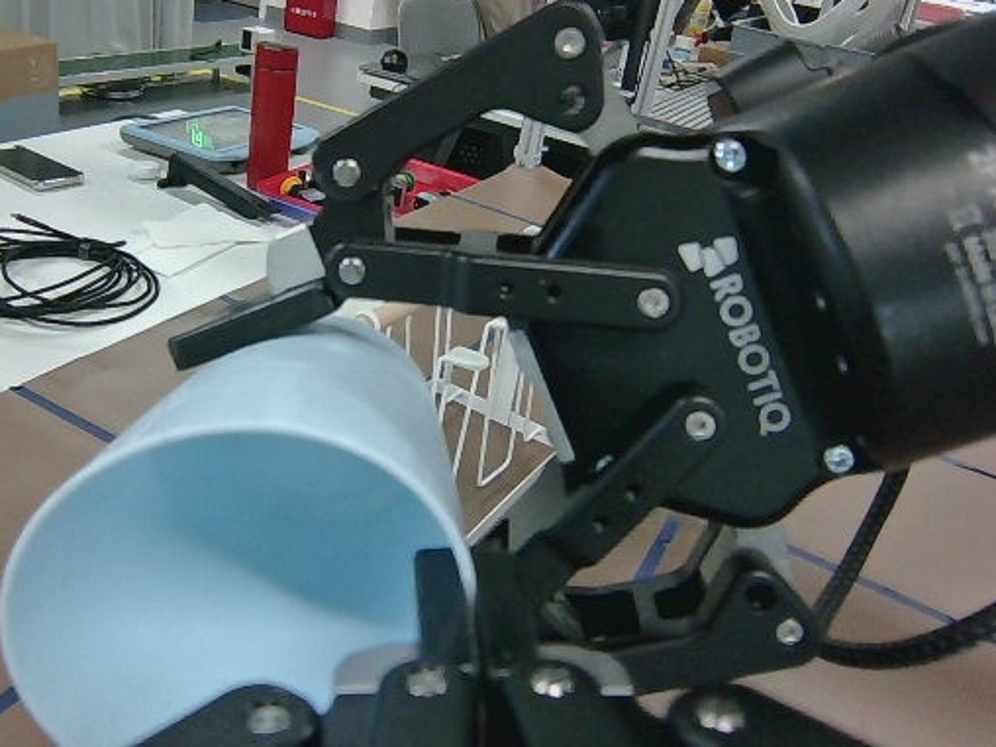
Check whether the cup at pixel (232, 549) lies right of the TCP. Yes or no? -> no
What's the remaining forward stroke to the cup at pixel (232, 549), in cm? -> Estimated 3.2 centimeters.
